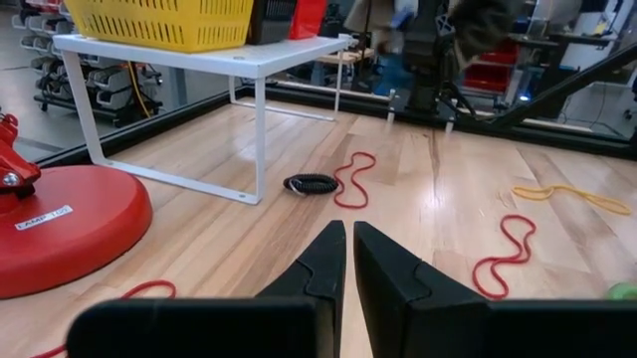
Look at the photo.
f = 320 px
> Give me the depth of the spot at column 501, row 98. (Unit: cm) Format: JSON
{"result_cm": 349.5}
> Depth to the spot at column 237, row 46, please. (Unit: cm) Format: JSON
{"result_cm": 34.1}
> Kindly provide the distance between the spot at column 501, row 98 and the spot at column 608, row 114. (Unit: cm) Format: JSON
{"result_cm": 103.8}
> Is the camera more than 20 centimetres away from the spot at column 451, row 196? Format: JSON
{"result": true}
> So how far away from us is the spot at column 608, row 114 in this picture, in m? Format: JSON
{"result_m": 3.281}
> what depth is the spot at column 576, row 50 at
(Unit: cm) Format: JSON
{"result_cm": 301.5}
